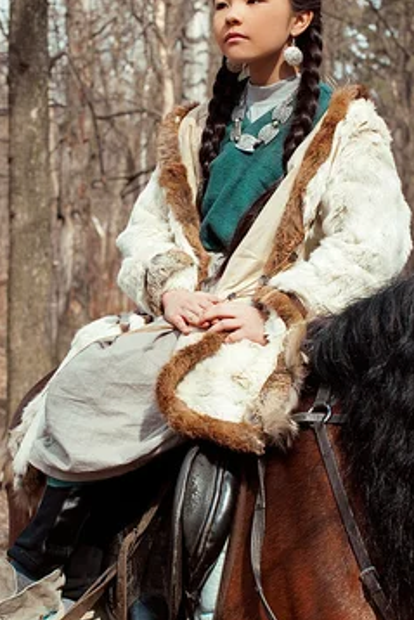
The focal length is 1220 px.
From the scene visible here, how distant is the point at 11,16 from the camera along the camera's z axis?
10641mm

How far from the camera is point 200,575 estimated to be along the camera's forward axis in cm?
290

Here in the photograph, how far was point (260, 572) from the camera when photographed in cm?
279

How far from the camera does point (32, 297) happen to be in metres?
11.0

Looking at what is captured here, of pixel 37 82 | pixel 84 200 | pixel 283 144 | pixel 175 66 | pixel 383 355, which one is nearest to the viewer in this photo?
pixel 383 355

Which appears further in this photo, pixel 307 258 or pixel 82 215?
pixel 82 215

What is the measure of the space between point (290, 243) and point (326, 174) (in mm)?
194

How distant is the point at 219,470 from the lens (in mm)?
2899

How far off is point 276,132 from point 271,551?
3.65 feet

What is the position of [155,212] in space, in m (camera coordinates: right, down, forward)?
(-0.14, -0.27, 3.42)

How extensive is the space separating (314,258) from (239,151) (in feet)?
1.55

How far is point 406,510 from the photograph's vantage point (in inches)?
102

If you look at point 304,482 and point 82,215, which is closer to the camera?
point 304,482

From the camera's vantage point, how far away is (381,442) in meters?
2.65

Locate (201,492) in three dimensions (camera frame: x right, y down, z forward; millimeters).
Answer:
(-12, 430, 2879)

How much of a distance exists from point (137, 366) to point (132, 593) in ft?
1.89

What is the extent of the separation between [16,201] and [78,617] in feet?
25.4

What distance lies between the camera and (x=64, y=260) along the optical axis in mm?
15357

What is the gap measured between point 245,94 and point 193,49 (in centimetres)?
775

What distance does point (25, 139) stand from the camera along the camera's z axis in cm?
1056

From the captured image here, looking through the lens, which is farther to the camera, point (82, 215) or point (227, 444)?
point (82, 215)

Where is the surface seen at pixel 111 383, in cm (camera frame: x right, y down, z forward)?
(-24, 19, 310)

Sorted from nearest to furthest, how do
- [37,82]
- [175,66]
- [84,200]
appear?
1. [37,82]
2. [84,200]
3. [175,66]
